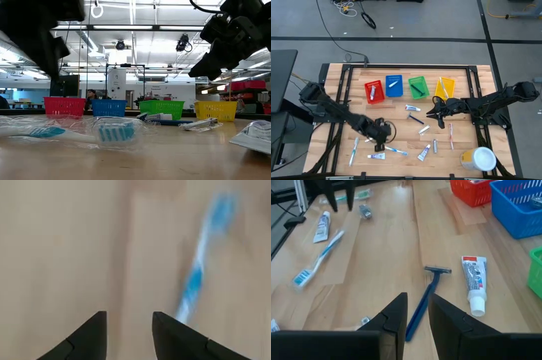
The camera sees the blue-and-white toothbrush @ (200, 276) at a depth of 0.193 m.
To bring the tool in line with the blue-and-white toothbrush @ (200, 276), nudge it right.
